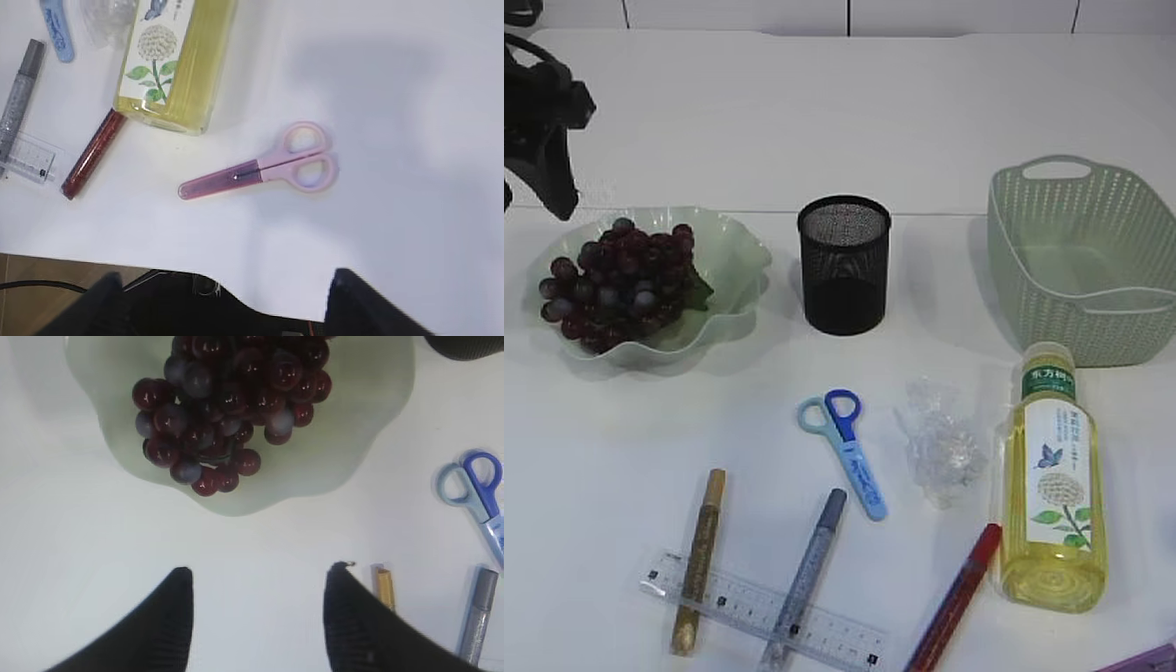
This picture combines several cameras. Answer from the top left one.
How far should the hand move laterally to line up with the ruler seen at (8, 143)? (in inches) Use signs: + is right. -7.4
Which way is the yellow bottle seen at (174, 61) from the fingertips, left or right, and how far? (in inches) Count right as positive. -1.2
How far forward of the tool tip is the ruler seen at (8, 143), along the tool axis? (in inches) 10.9
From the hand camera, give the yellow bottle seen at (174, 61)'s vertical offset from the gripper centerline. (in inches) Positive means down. -1.3
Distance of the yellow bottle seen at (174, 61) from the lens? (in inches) 11.5
